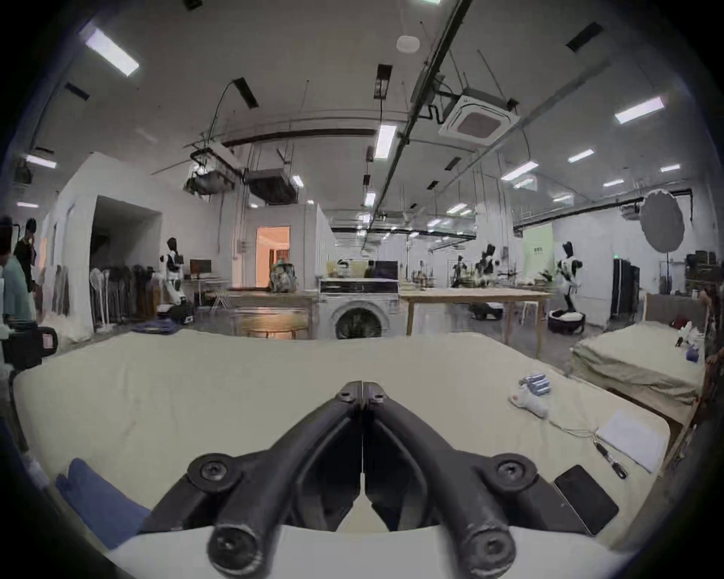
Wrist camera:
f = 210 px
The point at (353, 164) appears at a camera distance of 7.5 metres.
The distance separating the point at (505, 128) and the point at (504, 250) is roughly 4.4 metres.
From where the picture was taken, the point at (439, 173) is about 7.9 metres away.
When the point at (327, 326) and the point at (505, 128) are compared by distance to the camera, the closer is the point at (327, 326).
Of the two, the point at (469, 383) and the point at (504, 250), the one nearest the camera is the point at (469, 383).
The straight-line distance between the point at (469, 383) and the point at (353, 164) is 8.6 metres.
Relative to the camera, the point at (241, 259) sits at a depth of 6.0 metres.
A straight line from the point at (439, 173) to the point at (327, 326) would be 8.9 metres long.
